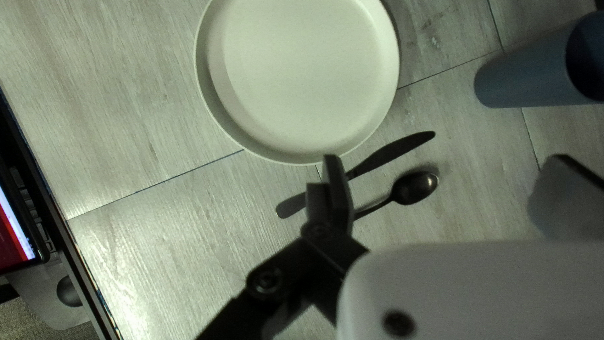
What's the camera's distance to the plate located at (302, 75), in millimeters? 436 millimetres
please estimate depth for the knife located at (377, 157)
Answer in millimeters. 458 millimetres
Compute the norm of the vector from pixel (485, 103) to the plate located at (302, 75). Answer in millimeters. 259 millimetres
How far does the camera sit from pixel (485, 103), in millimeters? 471 millimetres
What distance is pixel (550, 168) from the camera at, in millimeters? 140 millimetres
